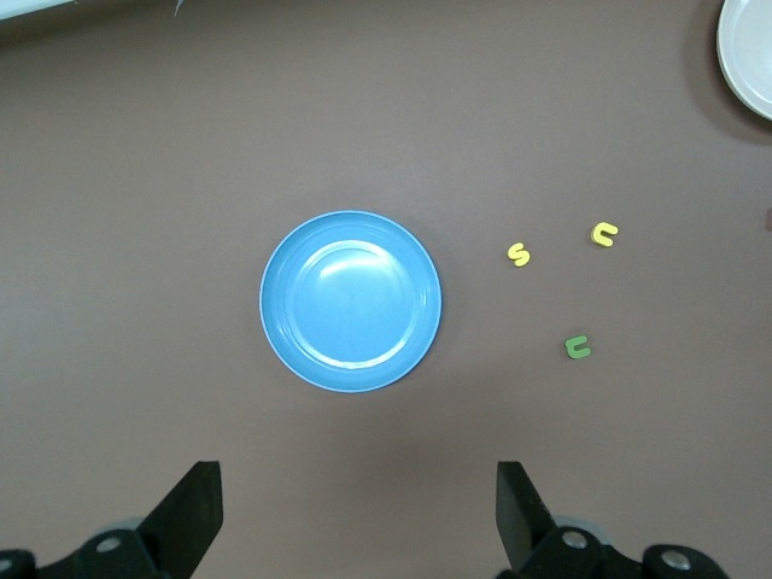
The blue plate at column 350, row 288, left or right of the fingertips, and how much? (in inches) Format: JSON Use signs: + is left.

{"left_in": 1.4}

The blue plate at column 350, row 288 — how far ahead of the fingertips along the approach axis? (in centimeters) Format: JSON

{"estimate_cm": 36.5}

